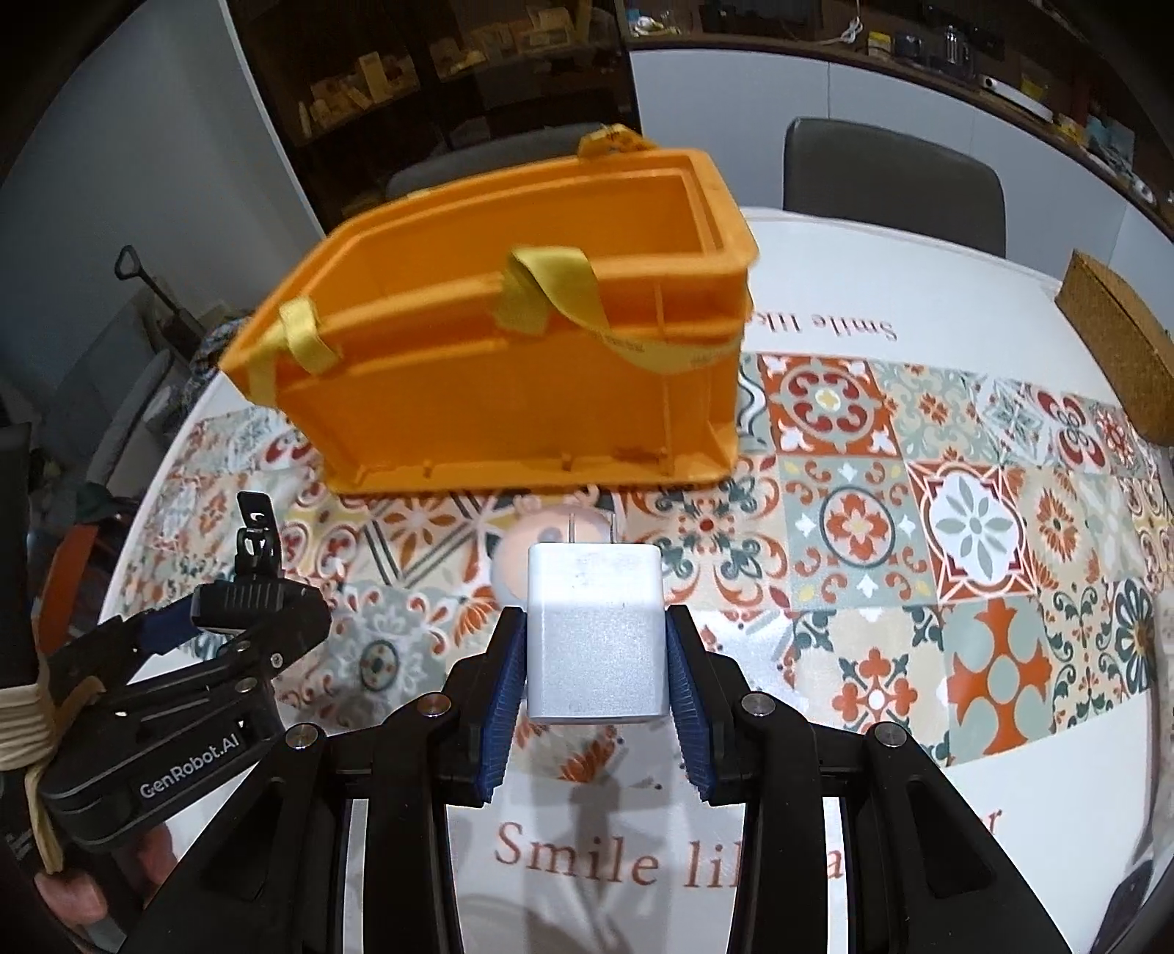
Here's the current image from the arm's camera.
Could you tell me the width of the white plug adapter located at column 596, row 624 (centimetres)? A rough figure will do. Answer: 4cm
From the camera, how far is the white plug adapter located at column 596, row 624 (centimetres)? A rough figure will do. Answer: 11cm
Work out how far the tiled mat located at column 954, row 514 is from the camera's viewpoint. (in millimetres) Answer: 222mm
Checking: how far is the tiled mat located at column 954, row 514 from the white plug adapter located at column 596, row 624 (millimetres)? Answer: 256mm
